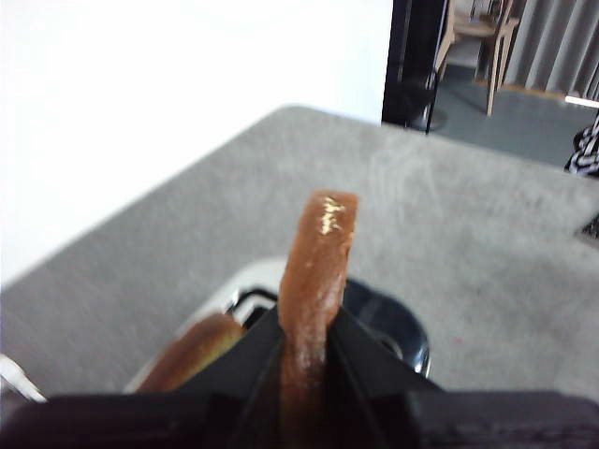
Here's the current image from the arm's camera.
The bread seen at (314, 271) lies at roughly 4.2 in from the camera.
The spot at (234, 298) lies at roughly 11.8 in from the camera.
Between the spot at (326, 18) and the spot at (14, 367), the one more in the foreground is the spot at (14, 367).
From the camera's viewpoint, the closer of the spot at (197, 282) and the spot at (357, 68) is the spot at (197, 282).
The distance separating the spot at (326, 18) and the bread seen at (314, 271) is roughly 43.1 in.
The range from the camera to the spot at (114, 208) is 27.0 in.
